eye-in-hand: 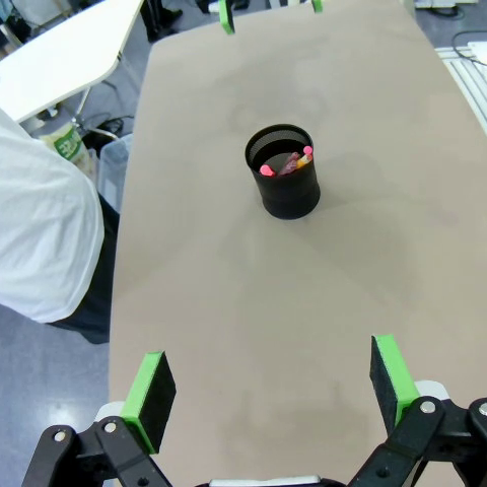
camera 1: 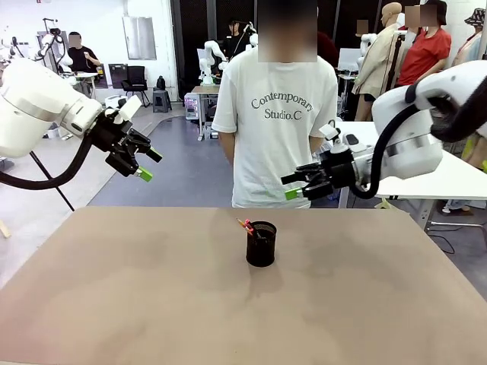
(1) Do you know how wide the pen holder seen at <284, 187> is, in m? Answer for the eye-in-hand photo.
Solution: about 0.068 m
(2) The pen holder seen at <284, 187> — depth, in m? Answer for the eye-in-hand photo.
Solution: about 0.427 m
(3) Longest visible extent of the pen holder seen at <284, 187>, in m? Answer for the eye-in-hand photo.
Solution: about 0.127 m
